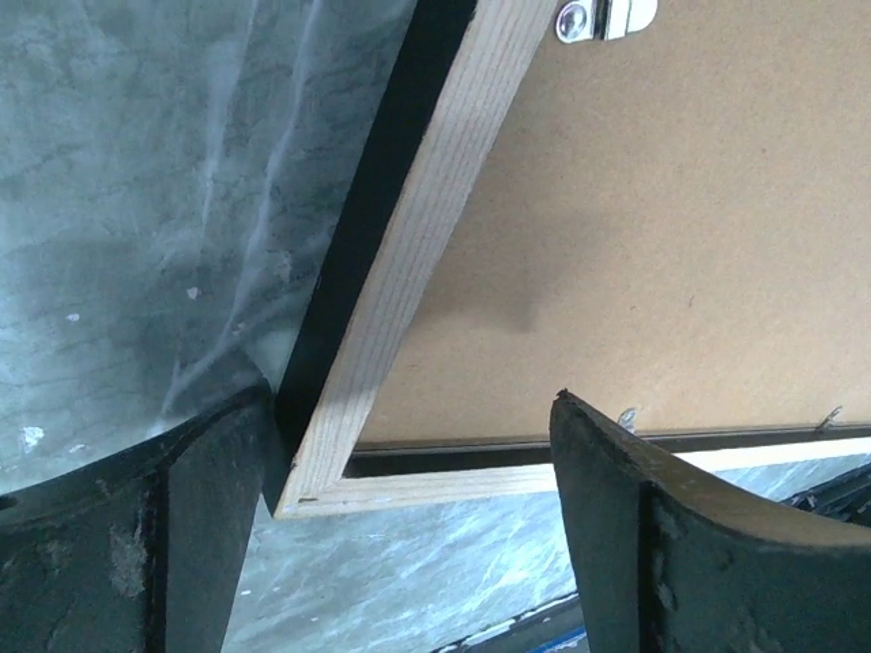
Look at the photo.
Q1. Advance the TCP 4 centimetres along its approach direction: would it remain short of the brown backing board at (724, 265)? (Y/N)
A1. Y

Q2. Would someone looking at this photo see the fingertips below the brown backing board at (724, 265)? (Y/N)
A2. Y

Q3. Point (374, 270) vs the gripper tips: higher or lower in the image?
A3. higher

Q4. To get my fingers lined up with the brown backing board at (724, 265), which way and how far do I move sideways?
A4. right by 10.1 centimetres

